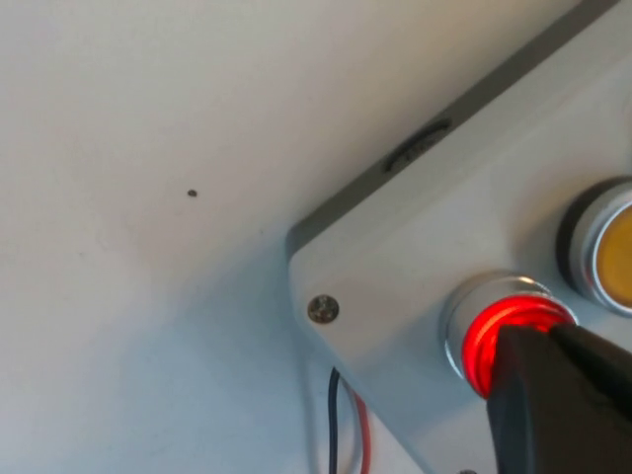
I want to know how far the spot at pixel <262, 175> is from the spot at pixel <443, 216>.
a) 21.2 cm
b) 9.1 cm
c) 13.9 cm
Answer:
b
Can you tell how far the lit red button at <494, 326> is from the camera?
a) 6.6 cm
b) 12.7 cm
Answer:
b
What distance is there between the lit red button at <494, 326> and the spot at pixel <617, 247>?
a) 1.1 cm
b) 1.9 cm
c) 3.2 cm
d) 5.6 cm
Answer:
c
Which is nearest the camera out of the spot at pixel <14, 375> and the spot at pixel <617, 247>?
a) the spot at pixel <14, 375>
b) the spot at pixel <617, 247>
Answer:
b
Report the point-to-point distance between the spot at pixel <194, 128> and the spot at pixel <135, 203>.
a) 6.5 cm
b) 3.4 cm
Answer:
b
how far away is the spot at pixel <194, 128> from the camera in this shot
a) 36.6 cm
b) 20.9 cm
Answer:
b
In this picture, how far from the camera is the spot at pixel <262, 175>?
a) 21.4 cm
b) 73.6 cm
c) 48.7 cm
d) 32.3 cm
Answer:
a
